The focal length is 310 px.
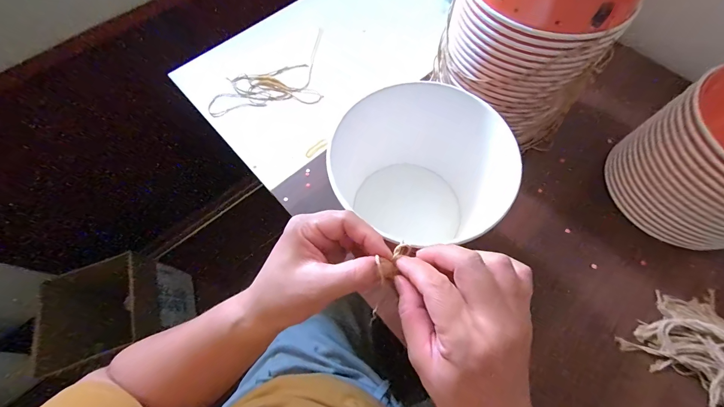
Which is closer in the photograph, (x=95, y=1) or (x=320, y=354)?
(x=320, y=354)

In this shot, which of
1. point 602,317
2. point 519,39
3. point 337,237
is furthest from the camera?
point 602,317

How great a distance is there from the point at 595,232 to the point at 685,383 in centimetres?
16.3

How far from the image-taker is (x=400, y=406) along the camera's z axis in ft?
1.576

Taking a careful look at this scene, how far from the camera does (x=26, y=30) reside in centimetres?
65.0

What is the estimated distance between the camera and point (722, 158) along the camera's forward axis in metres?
0.279

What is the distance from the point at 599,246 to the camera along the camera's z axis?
371mm

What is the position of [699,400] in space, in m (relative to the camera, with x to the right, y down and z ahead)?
(0.328, 0.192, 0.301)

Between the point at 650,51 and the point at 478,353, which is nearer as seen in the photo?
the point at 478,353

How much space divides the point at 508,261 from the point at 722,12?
74.0 cm

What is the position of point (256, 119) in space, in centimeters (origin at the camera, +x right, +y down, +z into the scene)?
(-15.7, -12.5, 46.1)

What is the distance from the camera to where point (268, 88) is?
485mm

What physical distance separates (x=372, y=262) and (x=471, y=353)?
3.25 inches

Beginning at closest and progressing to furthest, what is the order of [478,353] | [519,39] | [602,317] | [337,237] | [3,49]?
[478,353], [337,237], [519,39], [602,317], [3,49]

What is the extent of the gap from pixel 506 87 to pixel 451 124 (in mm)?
79

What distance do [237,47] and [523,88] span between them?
18.33 inches

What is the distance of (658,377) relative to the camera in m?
0.314

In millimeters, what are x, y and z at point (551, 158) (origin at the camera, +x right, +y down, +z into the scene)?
(255, -60, 418)

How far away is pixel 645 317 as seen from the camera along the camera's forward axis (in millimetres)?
333

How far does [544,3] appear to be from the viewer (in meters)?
0.262

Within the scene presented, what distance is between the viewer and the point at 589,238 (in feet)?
1.241

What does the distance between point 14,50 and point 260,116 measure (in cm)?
55.2

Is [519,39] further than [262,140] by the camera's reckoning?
No
